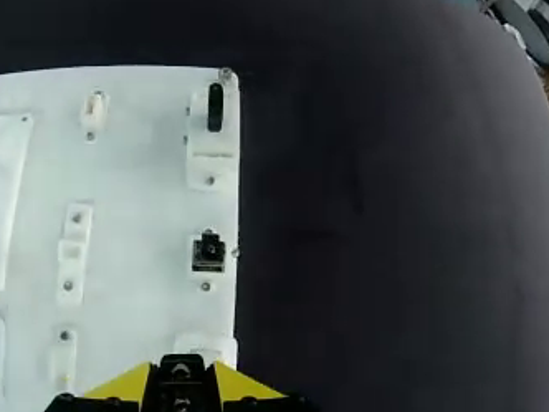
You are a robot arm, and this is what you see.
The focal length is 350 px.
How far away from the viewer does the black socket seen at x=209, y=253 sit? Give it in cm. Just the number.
17.3

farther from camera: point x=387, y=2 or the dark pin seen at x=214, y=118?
point x=387, y=2

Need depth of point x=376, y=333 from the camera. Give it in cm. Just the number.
21.3

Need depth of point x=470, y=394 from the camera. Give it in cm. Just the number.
22.0

